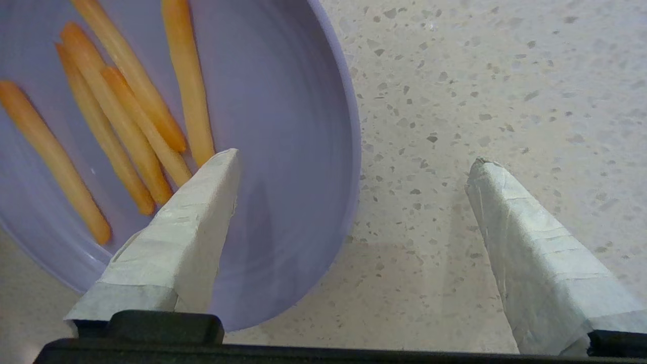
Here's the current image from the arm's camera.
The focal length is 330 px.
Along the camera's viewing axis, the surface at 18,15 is 150 mm out.
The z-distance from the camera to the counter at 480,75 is 123 mm.
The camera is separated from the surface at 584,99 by 119 mm.
